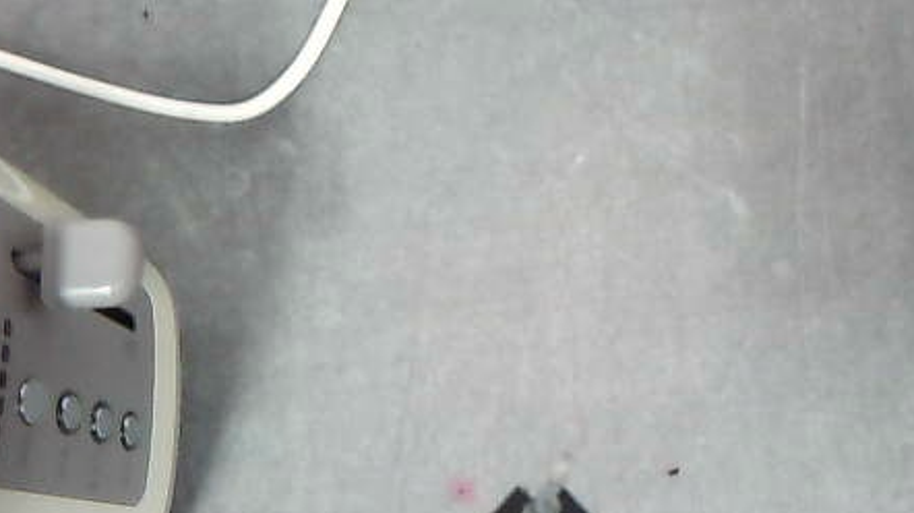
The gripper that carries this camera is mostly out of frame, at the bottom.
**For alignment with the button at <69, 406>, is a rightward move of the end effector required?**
no

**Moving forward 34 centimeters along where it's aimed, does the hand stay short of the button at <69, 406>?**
no

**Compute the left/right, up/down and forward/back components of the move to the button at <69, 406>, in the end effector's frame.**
15.3 centimeters to the left; 5.8 centimeters down; 15.1 centimeters forward

